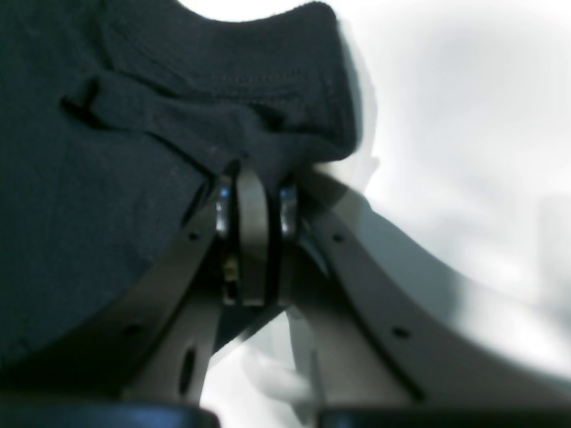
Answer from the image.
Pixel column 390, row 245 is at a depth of 0.108 m.
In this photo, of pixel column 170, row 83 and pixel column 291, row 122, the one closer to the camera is pixel column 291, row 122.
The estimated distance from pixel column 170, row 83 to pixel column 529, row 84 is 0.131 m.
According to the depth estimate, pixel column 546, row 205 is 0.089 m from the camera.
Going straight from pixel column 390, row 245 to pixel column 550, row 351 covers 0.049 m.
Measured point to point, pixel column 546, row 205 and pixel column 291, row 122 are 0.078 m apart.
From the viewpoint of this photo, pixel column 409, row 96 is 0.103 m away.
